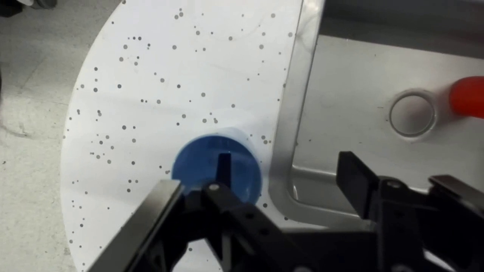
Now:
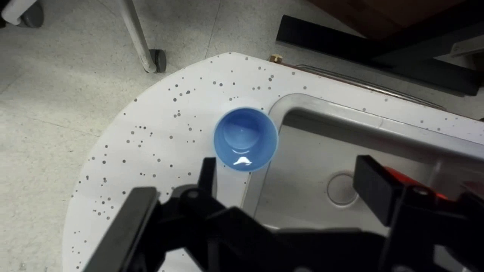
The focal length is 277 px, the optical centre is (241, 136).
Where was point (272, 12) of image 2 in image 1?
out of view
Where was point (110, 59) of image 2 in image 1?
hidden
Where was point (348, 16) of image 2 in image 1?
out of view
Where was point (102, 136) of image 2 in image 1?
[89, 56]
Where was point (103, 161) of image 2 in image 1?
[95, 89]
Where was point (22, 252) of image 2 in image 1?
[64, 237]
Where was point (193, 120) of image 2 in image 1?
[201, 18]
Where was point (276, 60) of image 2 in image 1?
out of view
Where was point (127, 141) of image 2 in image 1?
[120, 58]
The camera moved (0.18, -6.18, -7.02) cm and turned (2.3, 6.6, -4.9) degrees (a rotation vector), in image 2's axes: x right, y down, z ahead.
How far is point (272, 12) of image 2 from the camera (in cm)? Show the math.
Same point in image 1: out of view, so can't triangulate
Estimated depth ≈ 78.9 cm
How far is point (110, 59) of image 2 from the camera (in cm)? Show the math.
Same point in image 1: hidden, so can't triangulate
Estimated depth ≈ 79.4 cm
